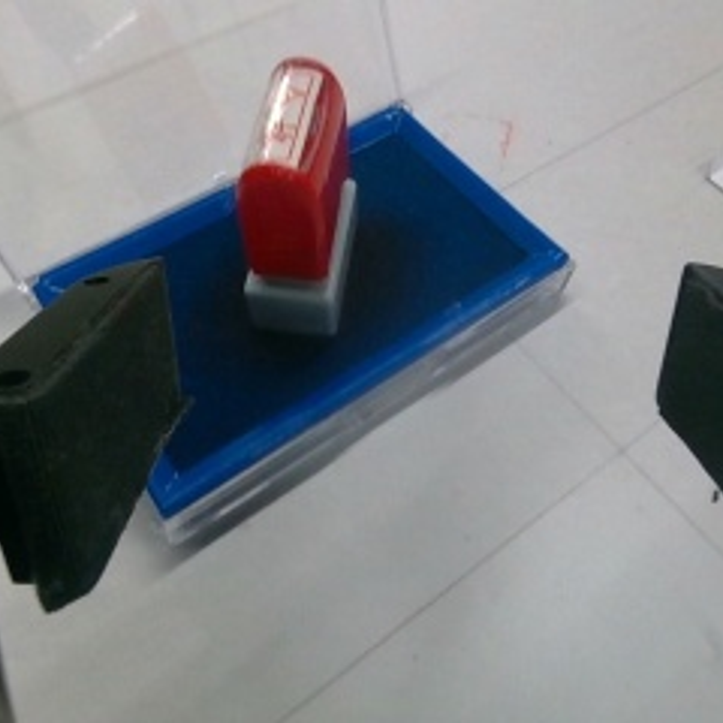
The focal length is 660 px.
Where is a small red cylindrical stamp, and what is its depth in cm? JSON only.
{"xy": [293, 173], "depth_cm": 13.8}
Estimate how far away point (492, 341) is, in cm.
19.5
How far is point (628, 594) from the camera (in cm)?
15.9
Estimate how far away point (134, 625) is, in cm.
15.3
